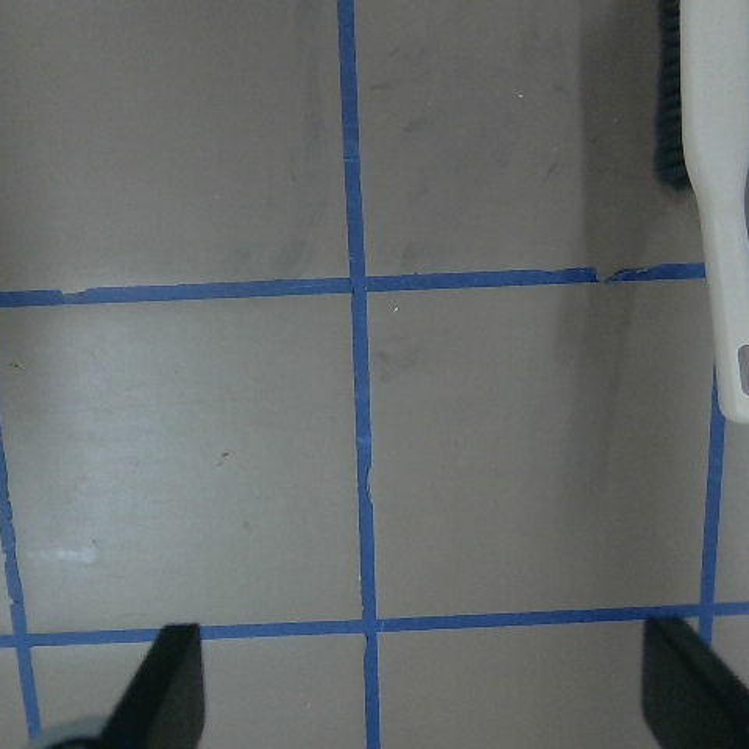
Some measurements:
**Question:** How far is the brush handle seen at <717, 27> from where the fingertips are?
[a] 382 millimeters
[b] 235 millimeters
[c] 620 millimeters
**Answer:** a

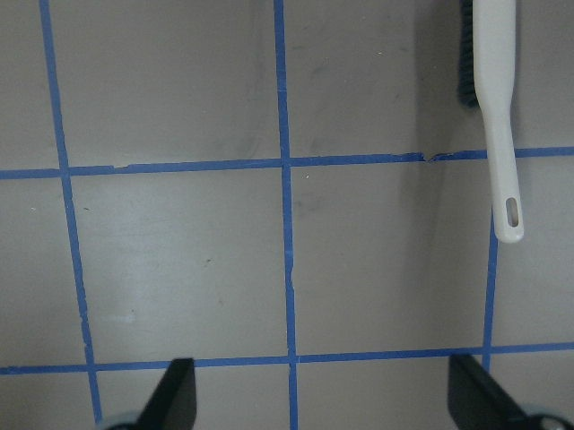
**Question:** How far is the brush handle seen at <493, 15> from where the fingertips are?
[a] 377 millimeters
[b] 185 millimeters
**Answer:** a

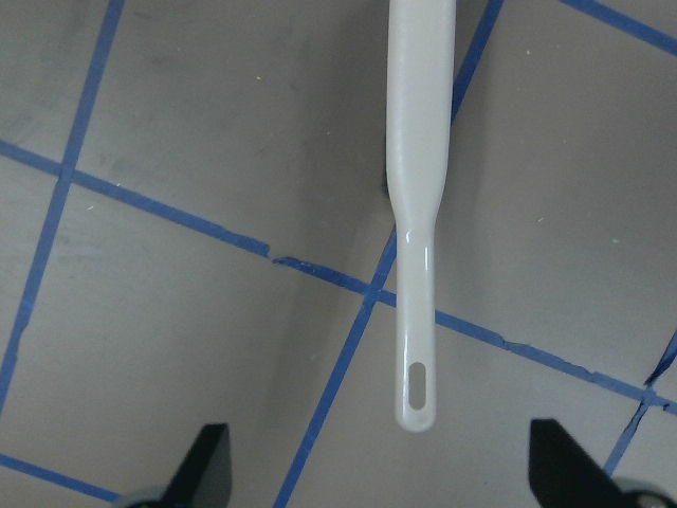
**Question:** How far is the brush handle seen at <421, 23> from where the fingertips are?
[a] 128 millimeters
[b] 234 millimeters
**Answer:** b

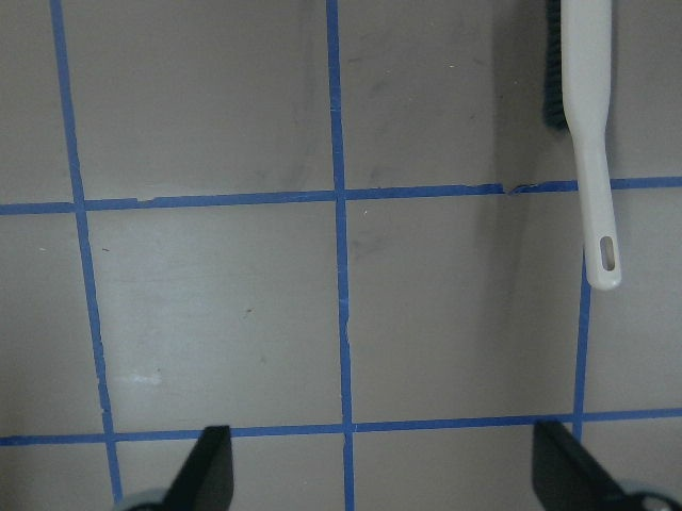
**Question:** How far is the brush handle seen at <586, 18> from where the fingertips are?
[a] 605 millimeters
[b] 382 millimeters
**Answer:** b

